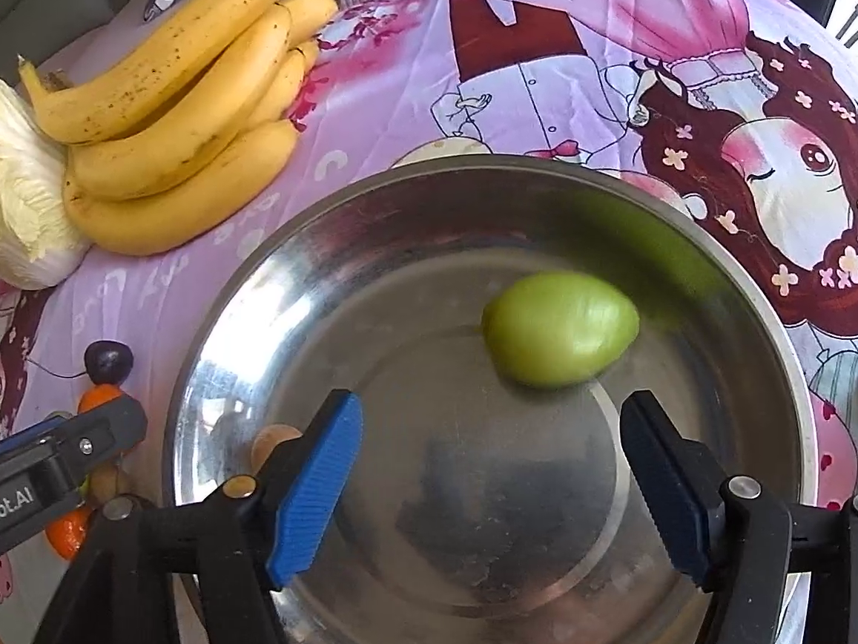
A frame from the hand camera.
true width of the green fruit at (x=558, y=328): 2 in
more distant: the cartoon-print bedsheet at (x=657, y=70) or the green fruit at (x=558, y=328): the cartoon-print bedsheet
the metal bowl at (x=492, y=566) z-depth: 6 in
